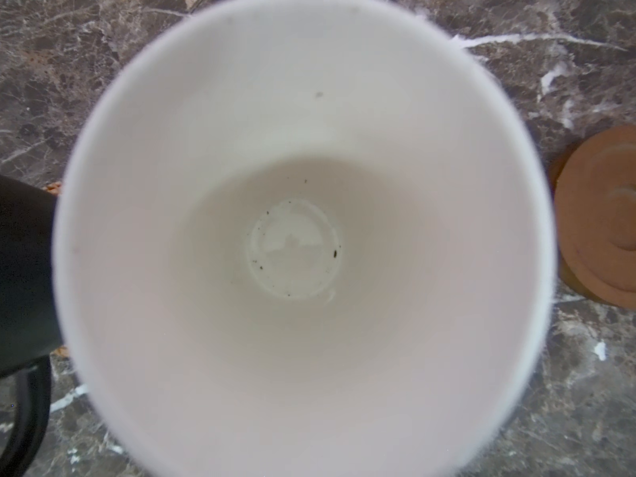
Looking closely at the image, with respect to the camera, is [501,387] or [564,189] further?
[564,189]

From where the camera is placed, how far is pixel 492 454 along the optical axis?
18.5 cm

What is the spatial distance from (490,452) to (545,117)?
0.211 metres

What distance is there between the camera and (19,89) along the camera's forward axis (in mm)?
156

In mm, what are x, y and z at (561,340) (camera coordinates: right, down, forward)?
(157, 62, 195)

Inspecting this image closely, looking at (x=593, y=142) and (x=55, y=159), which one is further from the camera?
(x=593, y=142)

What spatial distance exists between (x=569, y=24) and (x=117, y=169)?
293 mm

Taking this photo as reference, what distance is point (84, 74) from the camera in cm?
16.2

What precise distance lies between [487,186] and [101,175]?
70 millimetres

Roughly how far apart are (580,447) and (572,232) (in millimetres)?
130

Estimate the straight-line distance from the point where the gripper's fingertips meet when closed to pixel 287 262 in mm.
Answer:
63

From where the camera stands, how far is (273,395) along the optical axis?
2.62 inches

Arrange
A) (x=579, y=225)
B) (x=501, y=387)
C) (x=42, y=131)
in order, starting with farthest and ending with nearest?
(x=579, y=225) → (x=42, y=131) → (x=501, y=387)

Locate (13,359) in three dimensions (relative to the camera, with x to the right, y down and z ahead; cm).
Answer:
(-10.7, 4.0, 8.2)

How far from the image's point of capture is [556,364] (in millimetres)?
194

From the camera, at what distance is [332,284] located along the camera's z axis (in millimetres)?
139

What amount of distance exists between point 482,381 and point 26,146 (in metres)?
0.257

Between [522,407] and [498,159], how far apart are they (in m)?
0.207

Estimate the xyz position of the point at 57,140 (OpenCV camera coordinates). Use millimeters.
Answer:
(-173, -61, 158)

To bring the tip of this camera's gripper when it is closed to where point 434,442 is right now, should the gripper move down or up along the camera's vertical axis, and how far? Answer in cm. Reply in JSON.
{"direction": "up", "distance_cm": 1.8}

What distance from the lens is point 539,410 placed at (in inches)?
7.51

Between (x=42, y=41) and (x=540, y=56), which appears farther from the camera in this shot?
(x=540, y=56)

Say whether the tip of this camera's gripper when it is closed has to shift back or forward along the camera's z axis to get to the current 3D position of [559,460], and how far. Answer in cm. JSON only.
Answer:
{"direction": "forward", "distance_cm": 9.8}

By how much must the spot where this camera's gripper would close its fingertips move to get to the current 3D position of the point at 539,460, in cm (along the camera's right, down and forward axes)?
(15.2, 8.2, 9.6)

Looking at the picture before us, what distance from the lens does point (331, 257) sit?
5.69 inches

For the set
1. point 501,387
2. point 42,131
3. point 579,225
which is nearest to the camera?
point 501,387

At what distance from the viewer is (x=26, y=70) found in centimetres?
15.7
